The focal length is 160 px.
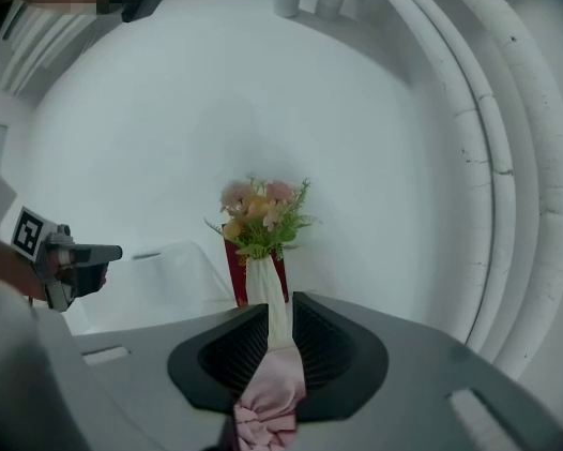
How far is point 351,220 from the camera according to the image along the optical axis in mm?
522

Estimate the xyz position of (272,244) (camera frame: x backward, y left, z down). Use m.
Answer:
(-0.274, 0.016, 0.033)

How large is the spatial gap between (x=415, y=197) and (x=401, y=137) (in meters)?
0.240

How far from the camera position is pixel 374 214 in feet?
1.714

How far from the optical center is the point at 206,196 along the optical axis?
498 mm

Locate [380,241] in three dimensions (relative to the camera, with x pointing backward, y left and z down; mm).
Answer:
(-533, -360, 58)

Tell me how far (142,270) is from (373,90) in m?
1.123

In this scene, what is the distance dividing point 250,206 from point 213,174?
0.328 m

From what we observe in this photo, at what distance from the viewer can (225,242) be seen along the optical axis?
484 mm

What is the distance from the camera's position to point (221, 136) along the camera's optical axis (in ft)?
1.570

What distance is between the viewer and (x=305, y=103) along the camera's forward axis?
1.555 ft

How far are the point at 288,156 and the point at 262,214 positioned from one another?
321 millimetres

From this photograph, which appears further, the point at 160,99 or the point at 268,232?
the point at 160,99

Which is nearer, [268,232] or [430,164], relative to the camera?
[268,232]

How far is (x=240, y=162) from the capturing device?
1.610 ft

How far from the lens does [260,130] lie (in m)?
0.481

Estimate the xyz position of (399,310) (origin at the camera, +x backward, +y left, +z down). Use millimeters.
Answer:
(-557, -509, 365)

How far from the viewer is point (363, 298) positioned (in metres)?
0.547

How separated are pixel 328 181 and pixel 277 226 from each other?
32.7cm

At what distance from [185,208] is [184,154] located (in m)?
0.183

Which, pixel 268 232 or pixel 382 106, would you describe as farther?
pixel 382 106
